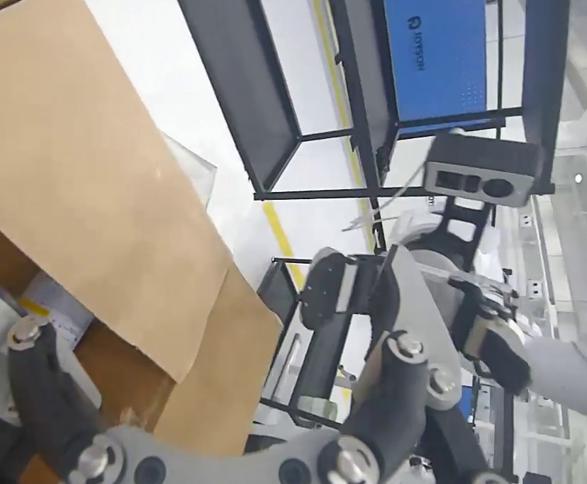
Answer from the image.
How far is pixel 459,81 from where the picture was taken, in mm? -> 2689
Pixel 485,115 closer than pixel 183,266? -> no
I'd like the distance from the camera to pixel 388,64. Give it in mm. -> 1013
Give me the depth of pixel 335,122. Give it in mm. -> 2899
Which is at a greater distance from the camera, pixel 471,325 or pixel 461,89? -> pixel 461,89
